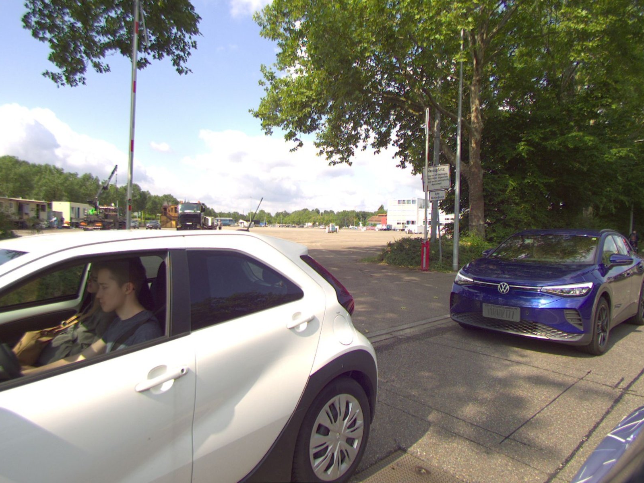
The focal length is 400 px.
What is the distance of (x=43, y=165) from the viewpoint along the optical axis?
6568 centimetres

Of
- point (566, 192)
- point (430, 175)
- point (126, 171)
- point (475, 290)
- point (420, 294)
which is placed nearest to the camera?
point (475, 290)

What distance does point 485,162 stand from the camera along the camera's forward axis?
60.4ft

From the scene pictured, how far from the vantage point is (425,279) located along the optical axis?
11144 mm

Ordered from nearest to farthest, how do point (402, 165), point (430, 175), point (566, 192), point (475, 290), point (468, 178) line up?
1. point (475, 290)
2. point (430, 175)
3. point (468, 178)
4. point (402, 165)
5. point (566, 192)

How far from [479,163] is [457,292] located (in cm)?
1447

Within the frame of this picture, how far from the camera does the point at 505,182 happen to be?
1813 cm

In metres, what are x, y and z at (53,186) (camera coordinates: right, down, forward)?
(-41.39, -8.06, 59.27)

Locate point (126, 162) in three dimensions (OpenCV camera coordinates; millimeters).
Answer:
(-3428, -1339, 6813)

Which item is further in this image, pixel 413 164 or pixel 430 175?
pixel 413 164

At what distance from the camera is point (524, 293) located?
5.24 metres

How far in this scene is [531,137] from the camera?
58.6 feet

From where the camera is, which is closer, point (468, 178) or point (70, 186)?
point (468, 178)

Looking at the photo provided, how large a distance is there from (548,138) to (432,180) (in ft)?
26.0

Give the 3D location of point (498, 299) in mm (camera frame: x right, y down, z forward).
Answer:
(2317, 733, 5411)

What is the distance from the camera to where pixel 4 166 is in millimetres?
48625

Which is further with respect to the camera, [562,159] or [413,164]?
[413,164]

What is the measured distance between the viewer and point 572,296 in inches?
197

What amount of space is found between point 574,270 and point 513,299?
2.61ft

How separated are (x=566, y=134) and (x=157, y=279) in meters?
18.6

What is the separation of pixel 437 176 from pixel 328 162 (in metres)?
9.90

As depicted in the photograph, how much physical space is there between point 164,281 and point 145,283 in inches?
5.6

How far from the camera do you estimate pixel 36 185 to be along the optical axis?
57.9 metres
